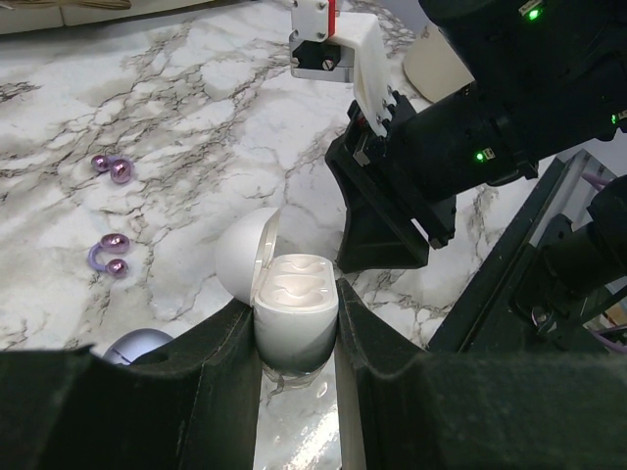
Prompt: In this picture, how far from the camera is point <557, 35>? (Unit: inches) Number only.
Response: 5.5

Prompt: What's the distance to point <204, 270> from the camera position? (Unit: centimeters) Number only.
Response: 28.5

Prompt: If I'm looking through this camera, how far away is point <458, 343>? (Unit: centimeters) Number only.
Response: 33.8

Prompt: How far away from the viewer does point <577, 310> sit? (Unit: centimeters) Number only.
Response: 40.6

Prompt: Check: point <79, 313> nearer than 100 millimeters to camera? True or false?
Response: False.

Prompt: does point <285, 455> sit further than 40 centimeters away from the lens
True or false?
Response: False.

